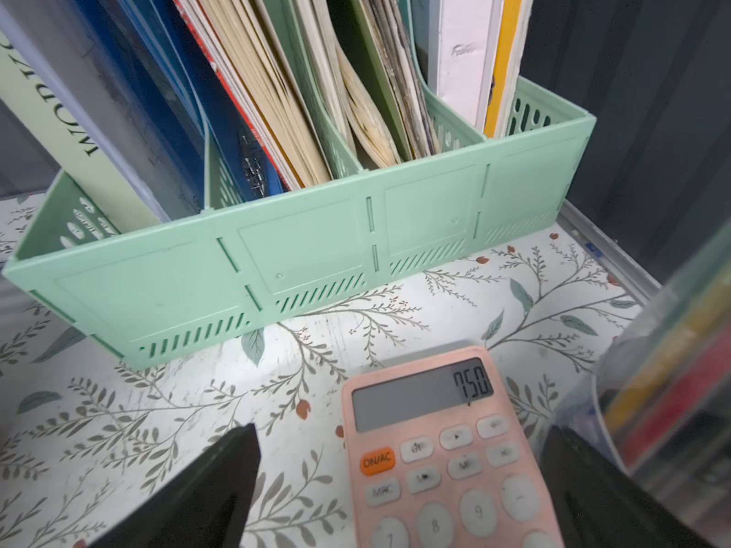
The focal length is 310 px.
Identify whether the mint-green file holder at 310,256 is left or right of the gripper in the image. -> Left.
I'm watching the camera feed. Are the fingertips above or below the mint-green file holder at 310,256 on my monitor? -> Below.
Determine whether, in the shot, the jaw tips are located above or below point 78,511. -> Above.
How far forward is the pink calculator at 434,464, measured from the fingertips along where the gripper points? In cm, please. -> 4cm.
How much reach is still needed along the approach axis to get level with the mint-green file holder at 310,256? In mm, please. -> 119mm.
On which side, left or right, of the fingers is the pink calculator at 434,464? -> Right.
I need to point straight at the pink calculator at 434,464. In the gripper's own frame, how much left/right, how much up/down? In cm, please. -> Right: 1cm, down: 6cm.
